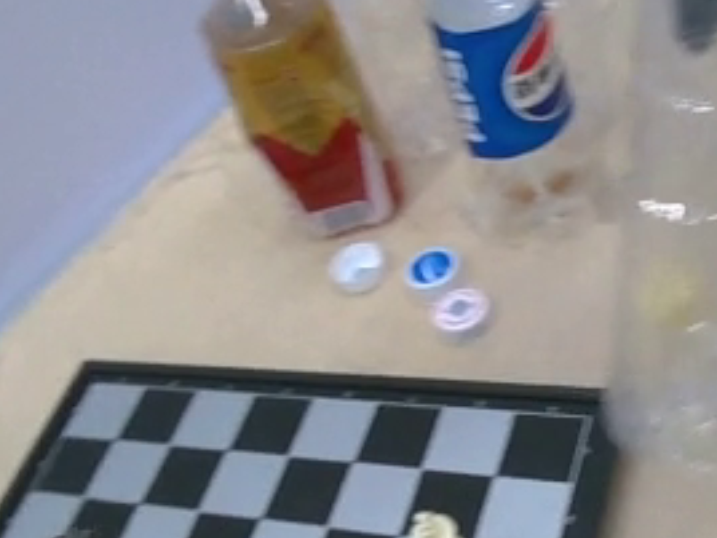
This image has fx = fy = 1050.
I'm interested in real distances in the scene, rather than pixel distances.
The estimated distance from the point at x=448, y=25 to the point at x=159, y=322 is 10 inches.
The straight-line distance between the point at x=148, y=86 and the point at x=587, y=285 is 15 inches.
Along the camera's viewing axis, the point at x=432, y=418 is 19 inches out.
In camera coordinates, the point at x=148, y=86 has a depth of 31 inches.
